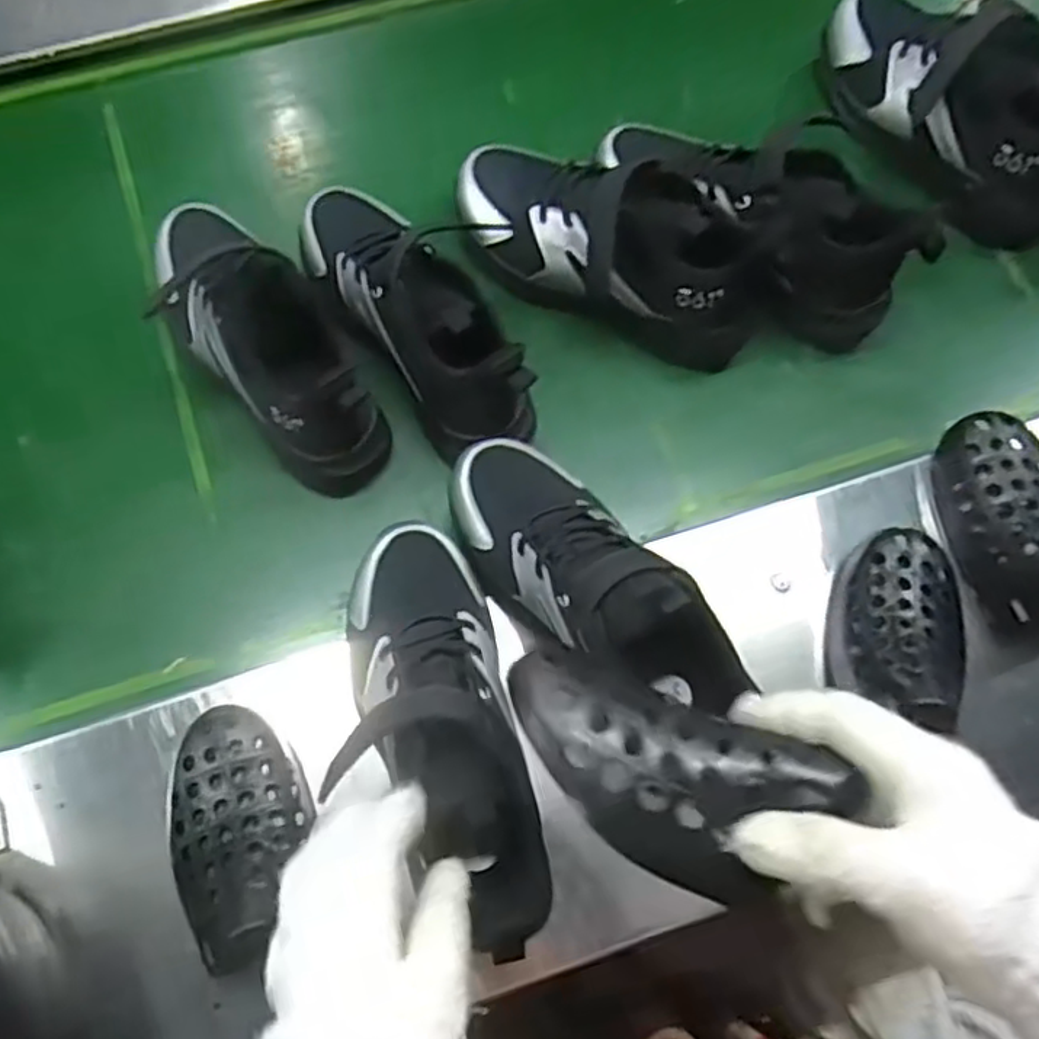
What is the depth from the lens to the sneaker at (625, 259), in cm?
63.1
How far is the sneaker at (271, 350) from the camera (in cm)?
59.5
